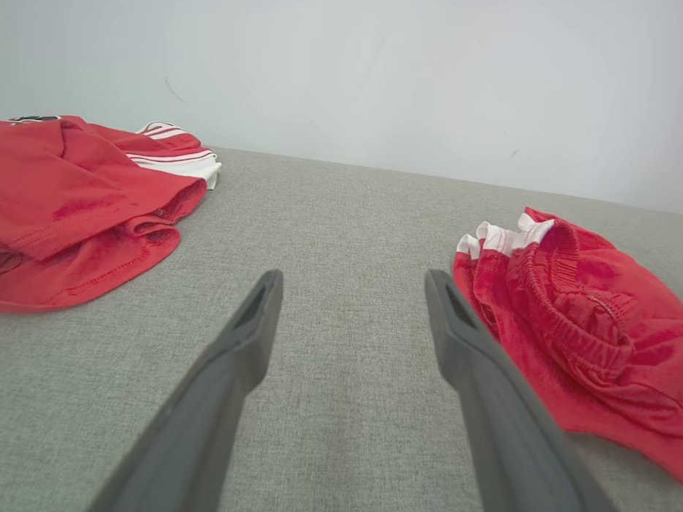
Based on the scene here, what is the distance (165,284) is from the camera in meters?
0.23

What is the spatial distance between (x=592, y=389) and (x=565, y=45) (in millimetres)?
525

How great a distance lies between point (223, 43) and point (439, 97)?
32.6 centimetres

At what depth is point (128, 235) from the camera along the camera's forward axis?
0.25 m

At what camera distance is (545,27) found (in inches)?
18.93

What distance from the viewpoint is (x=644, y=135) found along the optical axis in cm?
56.6

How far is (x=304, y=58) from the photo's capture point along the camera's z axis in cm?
51.1

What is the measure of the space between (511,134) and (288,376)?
550 millimetres

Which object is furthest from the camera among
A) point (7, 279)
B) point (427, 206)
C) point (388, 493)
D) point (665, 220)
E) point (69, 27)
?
point (69, 27)

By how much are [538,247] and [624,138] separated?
1.724ft

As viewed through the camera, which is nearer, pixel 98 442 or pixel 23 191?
pixel 98 442

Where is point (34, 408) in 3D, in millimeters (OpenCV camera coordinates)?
(-146, 73, 170)

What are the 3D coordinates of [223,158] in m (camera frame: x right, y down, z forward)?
(-0.132, -0.108, 0.397)

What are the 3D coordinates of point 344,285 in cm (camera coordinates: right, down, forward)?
(0.1, 2.0, 24.9)

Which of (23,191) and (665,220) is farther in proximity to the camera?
(665,220)

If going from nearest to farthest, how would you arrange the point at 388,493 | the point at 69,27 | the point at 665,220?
the point at 388,493 → the point at 665,220 → the point at 69,27

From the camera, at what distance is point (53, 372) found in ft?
0.60

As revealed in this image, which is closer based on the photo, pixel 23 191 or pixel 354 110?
pixel 23 191

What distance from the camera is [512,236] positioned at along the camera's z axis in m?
0.25

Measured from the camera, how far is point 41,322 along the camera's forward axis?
0.664 ft

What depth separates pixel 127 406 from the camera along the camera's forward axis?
0.578 ft

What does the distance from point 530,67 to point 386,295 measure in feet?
1.56

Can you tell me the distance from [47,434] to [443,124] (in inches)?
22.71
